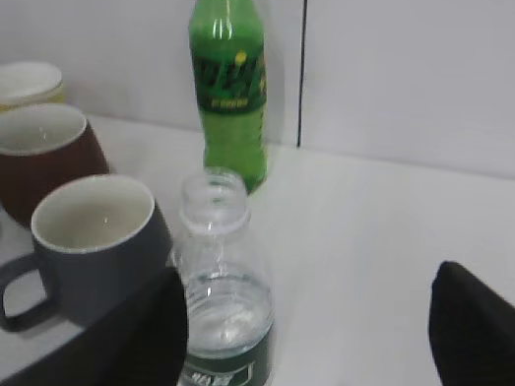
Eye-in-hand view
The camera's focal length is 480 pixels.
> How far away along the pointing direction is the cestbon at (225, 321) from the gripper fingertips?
9.4 cm.
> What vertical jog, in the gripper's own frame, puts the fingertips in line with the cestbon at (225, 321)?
7.8 cm down.
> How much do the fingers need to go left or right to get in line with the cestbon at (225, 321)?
4.1 cm to the left.
